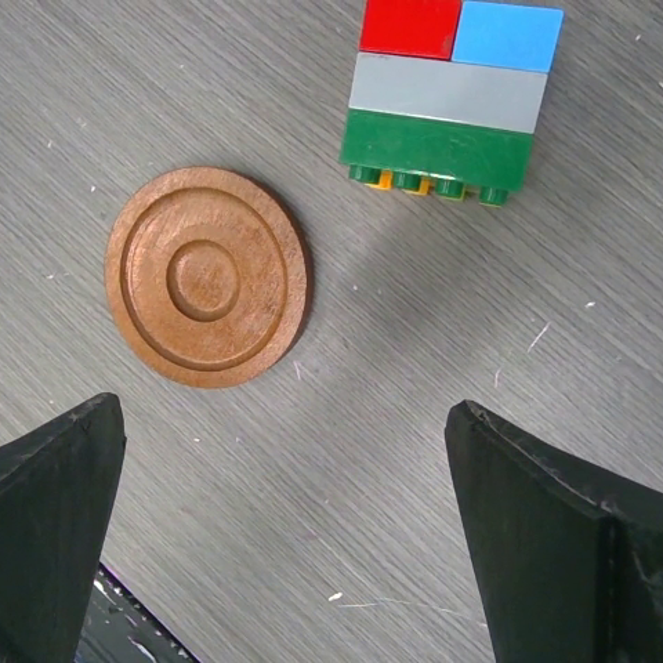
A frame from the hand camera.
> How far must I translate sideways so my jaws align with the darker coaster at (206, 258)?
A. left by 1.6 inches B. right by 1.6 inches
A
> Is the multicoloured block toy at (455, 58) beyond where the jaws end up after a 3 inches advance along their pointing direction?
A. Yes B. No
A
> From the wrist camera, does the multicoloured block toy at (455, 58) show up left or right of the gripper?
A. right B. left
A
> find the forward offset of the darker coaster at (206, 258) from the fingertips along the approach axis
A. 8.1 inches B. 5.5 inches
B
